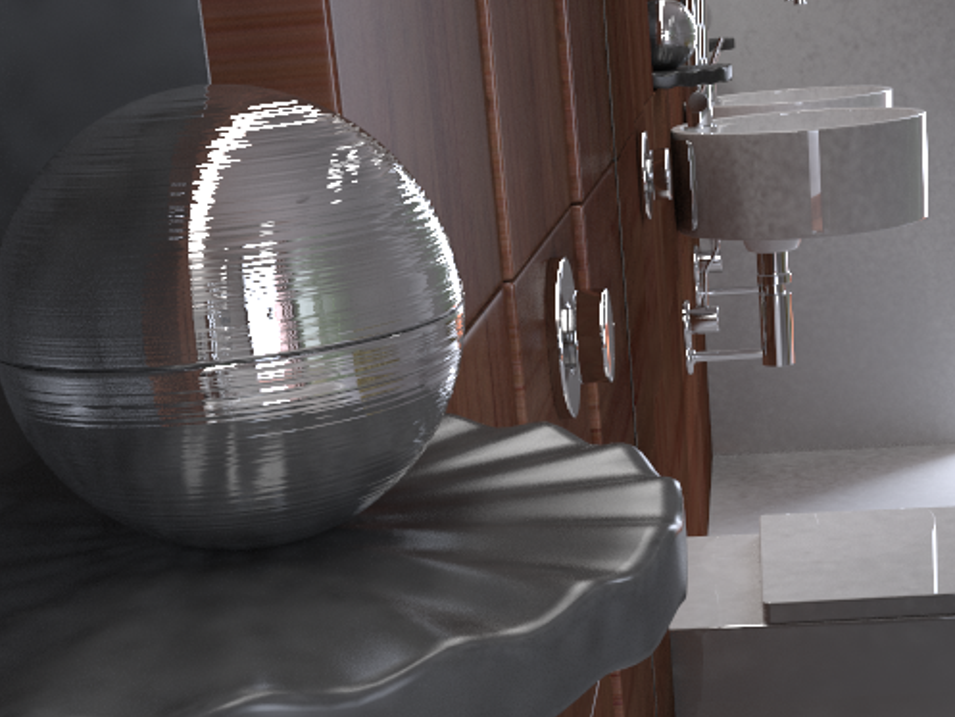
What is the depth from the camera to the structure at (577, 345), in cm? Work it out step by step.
Opposite edges: (561, 257), (576, 418)
Real span parallel to the image plane ≈ 9.8 cm
Span in the image = √((576 - 561)² + (418 - 257)²) = 162 px
Focal length ≈ 1700 px
Distance from the camera = focal length · real span / span in the image = 1700 · 9.8 / 162 = 102.8 cm
